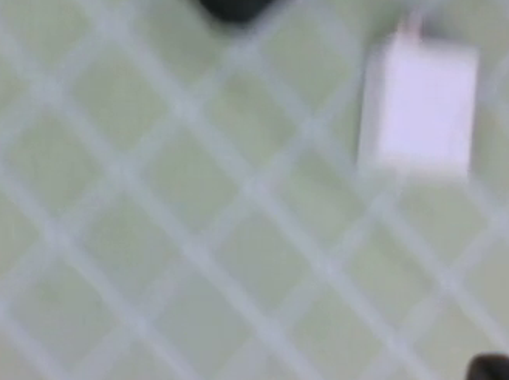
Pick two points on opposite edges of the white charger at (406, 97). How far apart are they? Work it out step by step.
Actual span ≈ 5.1 cm
Opposite edges: (362, 92), (476, 105)
Span in the image = √((476 - 362)² + (105 - 92)²) = 115 px
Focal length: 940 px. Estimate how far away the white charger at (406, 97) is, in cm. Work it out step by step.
Depth = focal length × actual span / span in the image = 940 × 5.1 / 115 = 41.7 cm
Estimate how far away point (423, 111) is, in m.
0.424
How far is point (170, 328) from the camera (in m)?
0.413
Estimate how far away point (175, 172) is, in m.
0.421
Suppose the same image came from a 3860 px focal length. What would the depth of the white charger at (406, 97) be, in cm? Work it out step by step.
Depth = focal length × actual span / span in the image = 3860 × 5.1 / 115 = 171.2 cm
